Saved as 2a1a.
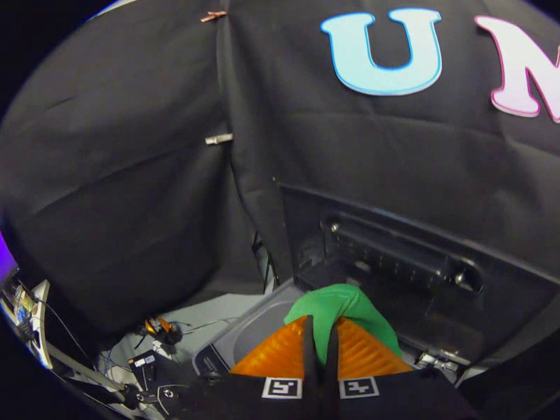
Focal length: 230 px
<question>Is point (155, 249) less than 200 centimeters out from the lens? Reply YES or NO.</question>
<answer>YES</answer>
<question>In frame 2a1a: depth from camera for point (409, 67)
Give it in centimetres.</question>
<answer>36.5 centimeters</answer>
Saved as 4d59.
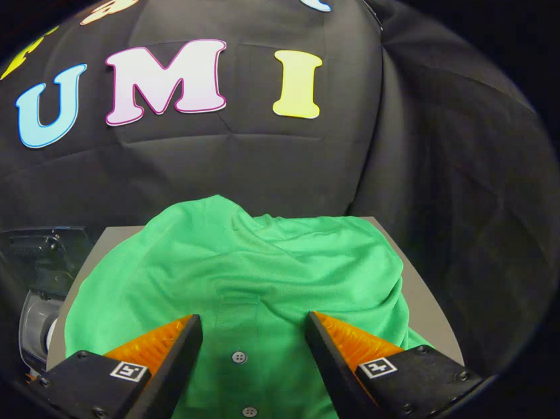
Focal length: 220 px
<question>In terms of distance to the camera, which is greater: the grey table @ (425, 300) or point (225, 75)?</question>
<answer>Point (225, 75)</answer>
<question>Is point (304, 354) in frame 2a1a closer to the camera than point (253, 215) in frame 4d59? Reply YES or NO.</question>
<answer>YES</answer>
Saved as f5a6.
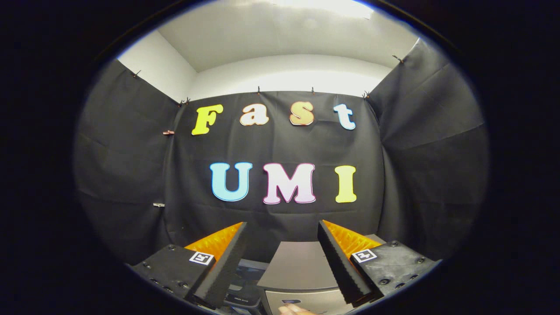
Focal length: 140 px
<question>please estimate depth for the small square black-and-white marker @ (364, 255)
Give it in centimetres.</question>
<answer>6.3 centimeters</answer>
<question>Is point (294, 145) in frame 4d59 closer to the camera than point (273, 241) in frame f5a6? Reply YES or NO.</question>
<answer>YES</answer>
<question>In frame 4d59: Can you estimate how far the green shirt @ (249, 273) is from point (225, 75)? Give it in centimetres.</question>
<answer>63.7 centimeters</answer>
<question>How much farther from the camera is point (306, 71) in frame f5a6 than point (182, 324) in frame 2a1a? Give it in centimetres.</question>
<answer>51.6 centimeters</answer>
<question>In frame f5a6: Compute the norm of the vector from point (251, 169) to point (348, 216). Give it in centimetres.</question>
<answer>78.3 centimeters</answer>
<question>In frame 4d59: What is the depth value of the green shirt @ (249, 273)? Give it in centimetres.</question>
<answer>14.5 centimeters</answer>
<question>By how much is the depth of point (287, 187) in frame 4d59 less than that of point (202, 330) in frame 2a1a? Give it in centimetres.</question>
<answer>19.6 centimeters</answer>
